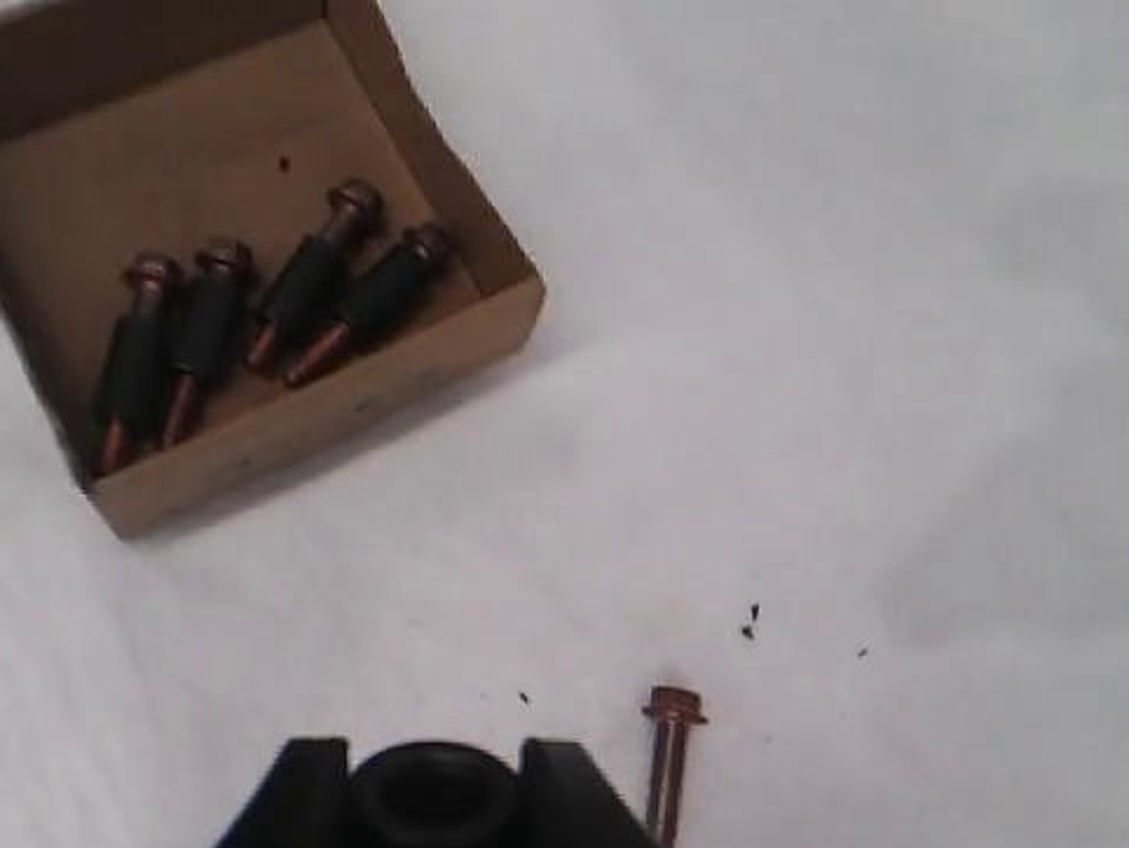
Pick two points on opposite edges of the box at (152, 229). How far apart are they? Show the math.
Actual size ~ 15.0 cm
Endpoints: (1, 308), (412, 94)
Size in the image = sqrt((412 - 1)**2 + (308 - 94)**2) = 463 px
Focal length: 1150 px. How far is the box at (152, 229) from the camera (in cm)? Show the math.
Distance = focal length * actual size / size in the image = 1150 * 15.0 / 463 = 37.3 cm
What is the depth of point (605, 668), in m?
0.378
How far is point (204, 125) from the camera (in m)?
0.399
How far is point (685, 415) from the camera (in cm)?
40.0
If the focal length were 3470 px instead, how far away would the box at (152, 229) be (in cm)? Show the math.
Distance = focal length * actual size / size in the image = 3470 * 15.0 / 463 = 112.4 cm
